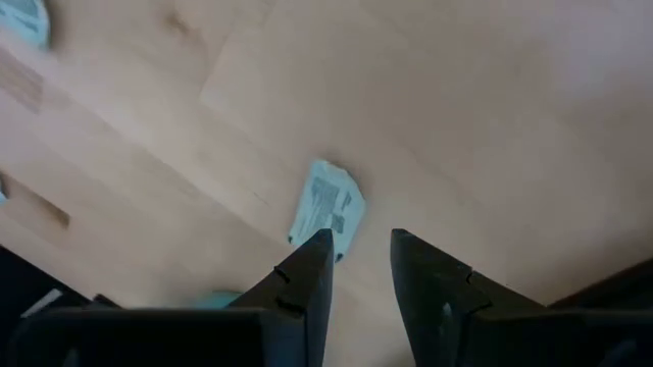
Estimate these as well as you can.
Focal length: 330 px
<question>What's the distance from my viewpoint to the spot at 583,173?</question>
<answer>144 mm or so.</answer>
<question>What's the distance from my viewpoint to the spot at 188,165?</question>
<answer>191 mm or so.</answer>
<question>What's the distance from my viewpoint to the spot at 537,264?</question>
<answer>173 mm or so.</answer>
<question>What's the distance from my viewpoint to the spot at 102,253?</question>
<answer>257 mm or so.</answer>
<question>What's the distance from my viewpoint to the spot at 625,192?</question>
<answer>144 mm or so.</answer>
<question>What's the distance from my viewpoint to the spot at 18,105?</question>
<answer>196 mm or so.</answer>
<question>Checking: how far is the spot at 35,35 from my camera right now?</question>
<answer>168 mm.</answer>
